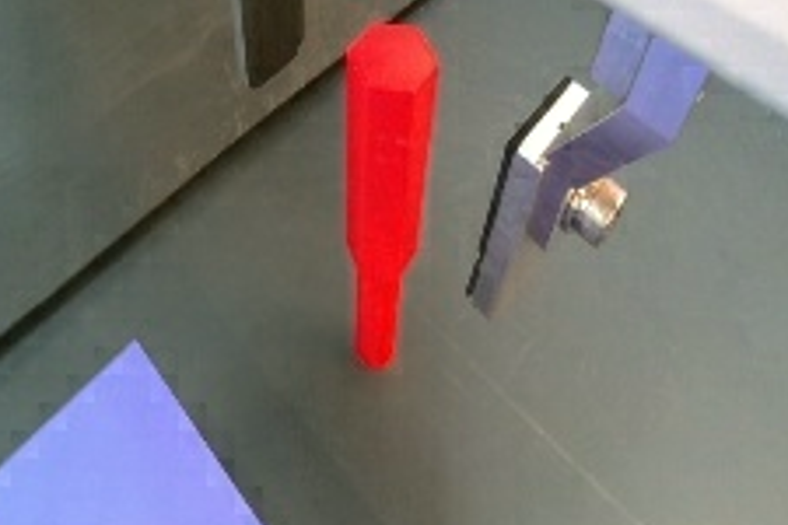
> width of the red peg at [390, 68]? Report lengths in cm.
2.0
